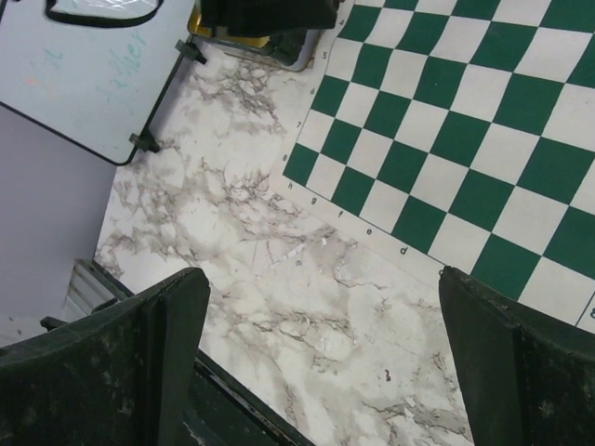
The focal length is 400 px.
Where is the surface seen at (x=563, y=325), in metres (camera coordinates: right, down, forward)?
(0.059, 0.023, 0.083)

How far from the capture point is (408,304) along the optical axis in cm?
31.6

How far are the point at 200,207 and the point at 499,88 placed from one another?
0.376 metres

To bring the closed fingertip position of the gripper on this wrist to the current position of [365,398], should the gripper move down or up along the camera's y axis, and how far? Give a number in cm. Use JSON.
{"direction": "down", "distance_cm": 12.7}

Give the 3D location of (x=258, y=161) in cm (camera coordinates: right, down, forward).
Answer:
(-4.2, -7.0, 46.4)

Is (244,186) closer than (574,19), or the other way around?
(574,19)

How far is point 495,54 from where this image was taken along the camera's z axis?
0.291 m

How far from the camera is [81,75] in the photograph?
578 mm

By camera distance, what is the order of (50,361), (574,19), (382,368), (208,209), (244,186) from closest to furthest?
(50,361), (574,19), (382,368), (244,186), (208,209)

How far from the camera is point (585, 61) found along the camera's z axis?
24.9cm

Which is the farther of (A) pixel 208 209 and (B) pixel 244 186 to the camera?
(A) pixel 208 209

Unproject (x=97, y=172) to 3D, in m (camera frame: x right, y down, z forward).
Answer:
(-0.355, -0.090, 0.754)

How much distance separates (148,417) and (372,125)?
30.9cm

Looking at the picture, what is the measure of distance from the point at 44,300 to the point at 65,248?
0.101 m

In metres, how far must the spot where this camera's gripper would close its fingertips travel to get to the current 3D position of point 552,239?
0.189

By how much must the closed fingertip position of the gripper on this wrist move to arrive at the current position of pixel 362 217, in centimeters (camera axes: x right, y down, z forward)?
(4.9, -2.4, 20.8)

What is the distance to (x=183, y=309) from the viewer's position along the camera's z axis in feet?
0.422

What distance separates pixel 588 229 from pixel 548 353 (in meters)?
0.219

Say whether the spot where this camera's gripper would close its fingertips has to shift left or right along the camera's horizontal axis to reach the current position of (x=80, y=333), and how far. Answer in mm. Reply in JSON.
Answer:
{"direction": "left", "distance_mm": 56}

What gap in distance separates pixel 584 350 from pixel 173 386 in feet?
0.344

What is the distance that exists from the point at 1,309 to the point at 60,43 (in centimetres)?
45.3

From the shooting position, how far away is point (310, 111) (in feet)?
1.369

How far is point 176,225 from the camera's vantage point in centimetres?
56.5

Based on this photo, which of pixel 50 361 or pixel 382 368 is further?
pixel 382 368

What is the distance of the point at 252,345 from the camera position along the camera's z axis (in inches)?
17.08

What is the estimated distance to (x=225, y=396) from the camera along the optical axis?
45.4 centimetres

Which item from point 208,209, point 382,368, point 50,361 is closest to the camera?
point 50,361
